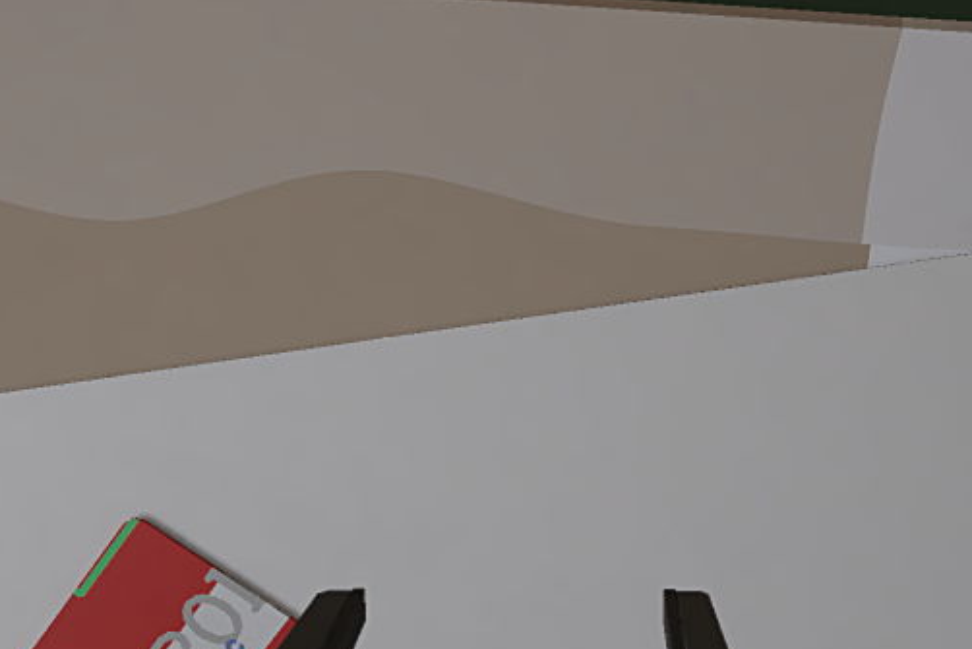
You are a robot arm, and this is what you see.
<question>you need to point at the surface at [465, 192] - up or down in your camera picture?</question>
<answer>up</answer>
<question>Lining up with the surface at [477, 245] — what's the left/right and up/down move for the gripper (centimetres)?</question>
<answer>left: 1.2, up: 3.6</answer>
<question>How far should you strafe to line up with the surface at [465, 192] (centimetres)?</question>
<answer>left: 1.4</answer>
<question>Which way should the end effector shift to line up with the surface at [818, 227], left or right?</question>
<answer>right</answer>
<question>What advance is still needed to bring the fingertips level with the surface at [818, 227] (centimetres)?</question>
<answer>6.3</answer>
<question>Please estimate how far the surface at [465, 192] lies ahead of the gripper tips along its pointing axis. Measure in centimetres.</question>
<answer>6.3</answer>
